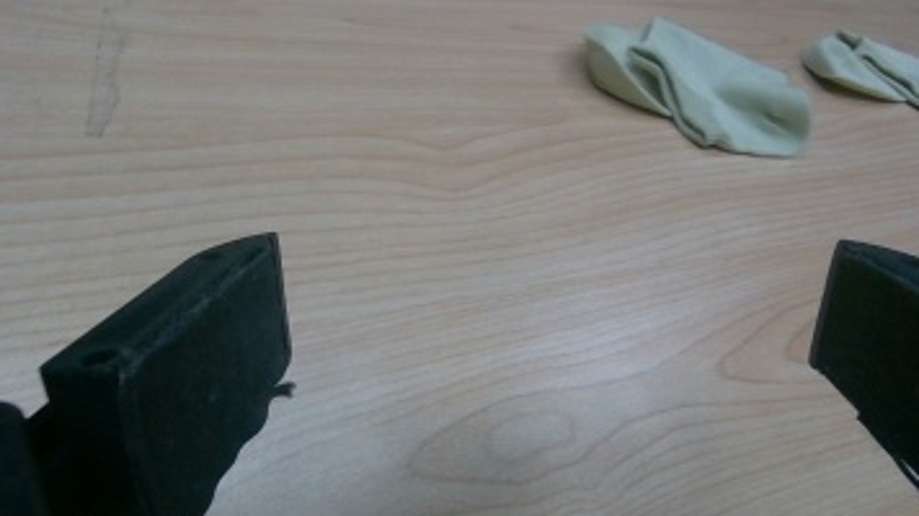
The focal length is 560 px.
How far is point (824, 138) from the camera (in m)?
0.297
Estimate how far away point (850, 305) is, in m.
0.084
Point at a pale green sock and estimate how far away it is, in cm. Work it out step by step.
Position in the image: (737, 107)
Edge pixels: (586, 38), (807, 138)
Apparent size = √((807 − 586)² + (138 − 38)²) = 243 px
Physical size ≈ 12.1 cm
Depth = focal length × physical size ÷ apparent size = 560 × 12.1 ÷ 243 = 27.9 cm
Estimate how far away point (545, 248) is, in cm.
19.3
